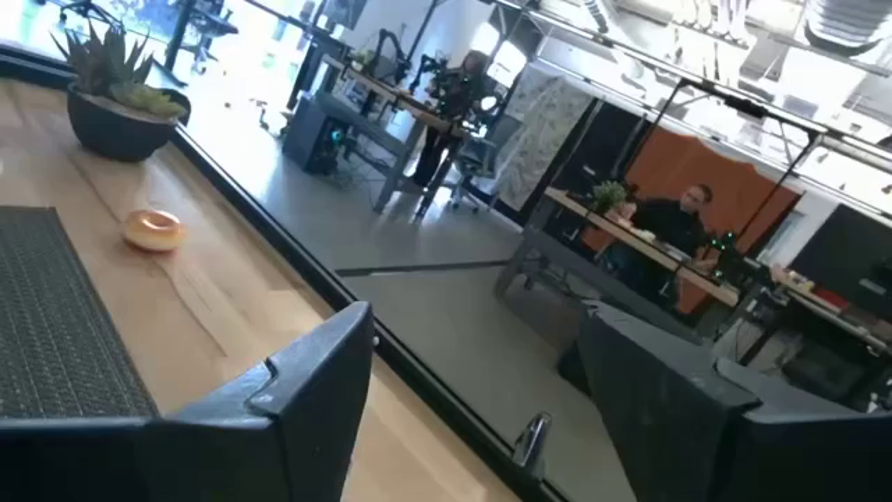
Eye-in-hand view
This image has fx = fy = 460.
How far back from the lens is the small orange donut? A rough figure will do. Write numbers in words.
Fifteen inches.
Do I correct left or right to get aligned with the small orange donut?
Left.
